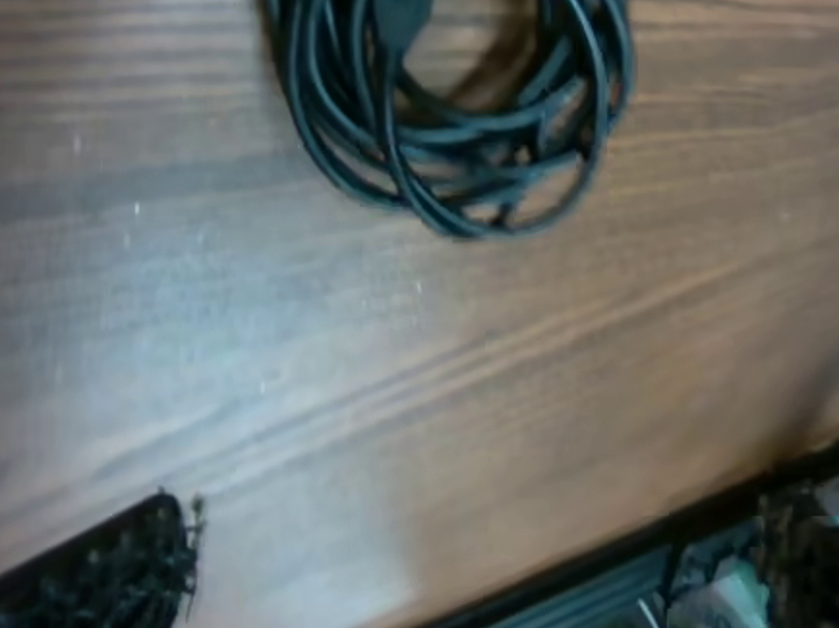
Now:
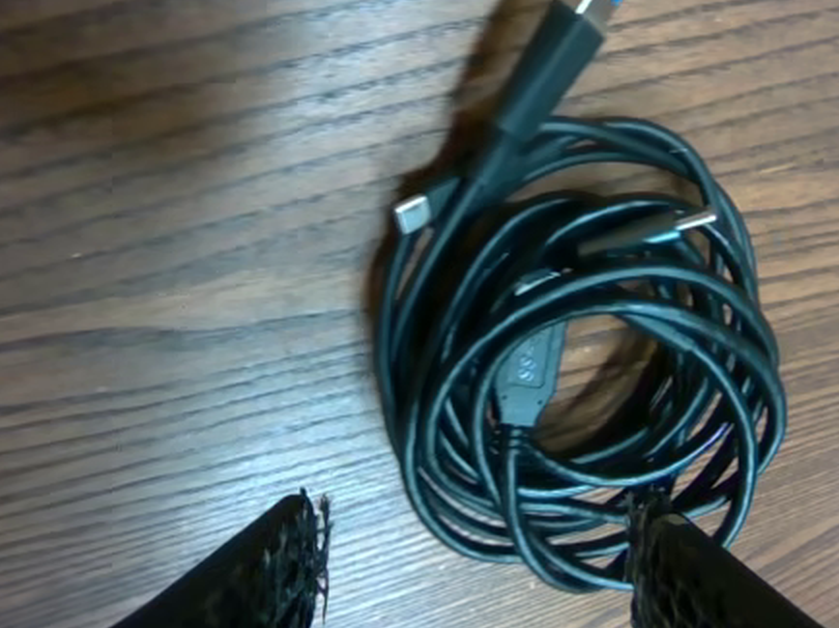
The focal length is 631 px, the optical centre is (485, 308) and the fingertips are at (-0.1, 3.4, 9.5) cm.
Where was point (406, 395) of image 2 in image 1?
out of view
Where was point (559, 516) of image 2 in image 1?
[442, 164]
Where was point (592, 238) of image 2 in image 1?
out of view
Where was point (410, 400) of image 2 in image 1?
[293, 2]
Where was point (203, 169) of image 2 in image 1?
out of view
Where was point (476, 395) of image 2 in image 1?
[360, 1]
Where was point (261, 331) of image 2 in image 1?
out of view
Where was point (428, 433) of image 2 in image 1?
[309, 38]
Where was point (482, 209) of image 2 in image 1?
out of view
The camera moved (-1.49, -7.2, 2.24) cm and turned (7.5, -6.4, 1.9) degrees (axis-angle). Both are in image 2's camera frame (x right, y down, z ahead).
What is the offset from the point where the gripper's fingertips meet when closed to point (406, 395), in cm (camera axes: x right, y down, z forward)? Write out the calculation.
Same point in image 1: out of view, so can't triangulate
Depth ≈ 14.7 cm
Right of the camera = (x - centre x) · depth / focal length = (406 - 485) · 14.7 / 631 = -1.8 cm
Down from the camera = (y - centre y) · depth / focal length = (395 - 308) · 14.7 / 631 = 2.0 cm
From the fingertips = (right, down, depth) - fingertips = (-1.8, 2.0, 14.7) - (-0.1, 3.4, 9.5) = (-1.7, -1.4, 5.2) cm
Between the fingers? no
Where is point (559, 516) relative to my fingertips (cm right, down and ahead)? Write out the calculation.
Same point in image 1: (442, 164)
Lens distortion: small
Without the rotation = (442, 164) rotated by (-7.5, 6.4, -1.9) degrees = (510, 249)
Disparity in y = 249 - 516 = -267 px
Pixels from centre = 249 - 308 = -59 px
Depth = (focal length · move down - pixels from centre · move ahead) / disparity = (631 · (-7.2) - (-59) · 2.24) / (-267) = (-4543.2 - (-132.16)) / (-267) = -4411.04 / (-267) = 16.5 cm
Right of the camera = (x - centre x) · depth / focal length = (559 - 485) · 16.5 / 631 = 1.9 cm
Down from the camera = (y - centre y) · depth / focal length = (516 - 308) · 16.5 / 631 = 5.4 cm
From the fingertips = (right, down, depth) - fingertips = (1.9, 5.4, 16.5) - (-0.1, 3.4, 9.5) = (2.0, 2.0, 7.0) cm
Between the fingers? no
